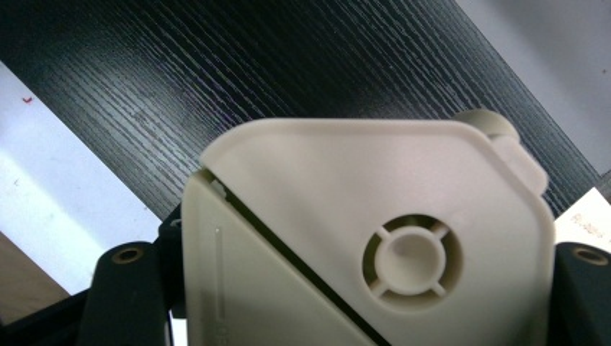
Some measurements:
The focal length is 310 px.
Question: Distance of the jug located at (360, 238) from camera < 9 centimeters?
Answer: yes

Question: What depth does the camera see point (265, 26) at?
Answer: I'd say 17 centimeters.

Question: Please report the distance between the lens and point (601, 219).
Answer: 39 centimeters, roughly.

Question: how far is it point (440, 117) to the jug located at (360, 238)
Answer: Just about 13 centimeters.

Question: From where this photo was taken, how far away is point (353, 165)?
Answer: The depth is 6 centimeters.

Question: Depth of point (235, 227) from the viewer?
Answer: Approximately 7 centimeters.

